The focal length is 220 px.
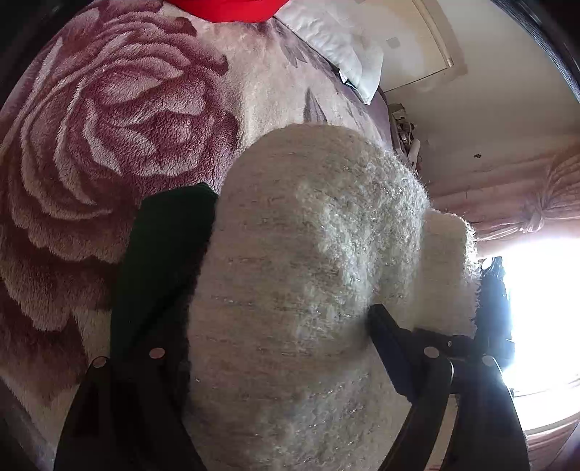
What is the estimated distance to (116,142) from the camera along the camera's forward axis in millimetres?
131

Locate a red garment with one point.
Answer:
(232, 9)

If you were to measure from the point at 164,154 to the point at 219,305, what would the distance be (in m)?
0.167

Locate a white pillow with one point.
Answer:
(340,39)

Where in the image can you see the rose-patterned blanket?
(108,120)

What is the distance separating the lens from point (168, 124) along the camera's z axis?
16.7cm

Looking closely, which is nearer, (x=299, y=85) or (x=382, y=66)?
(x=299, y=85)

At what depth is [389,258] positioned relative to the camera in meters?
0.103

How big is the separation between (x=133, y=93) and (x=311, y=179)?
19.9 centimetres

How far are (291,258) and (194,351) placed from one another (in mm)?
51

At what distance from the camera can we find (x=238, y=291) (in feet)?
0.250

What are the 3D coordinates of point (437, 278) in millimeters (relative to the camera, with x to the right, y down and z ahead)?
(88, 19, 110)

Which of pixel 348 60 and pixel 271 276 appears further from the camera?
pixel 348 60

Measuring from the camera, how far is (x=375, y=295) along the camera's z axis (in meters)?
0.098

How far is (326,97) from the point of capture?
40.2 centimetres

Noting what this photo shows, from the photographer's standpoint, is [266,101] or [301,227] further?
[266,101]

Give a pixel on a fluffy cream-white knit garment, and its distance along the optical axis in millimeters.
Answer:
(308, 275), 80 millimeters

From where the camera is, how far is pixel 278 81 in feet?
0.970

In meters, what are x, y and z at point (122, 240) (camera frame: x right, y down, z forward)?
(-0.130, -0.005, 0.138)

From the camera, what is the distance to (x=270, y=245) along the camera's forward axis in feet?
0.261
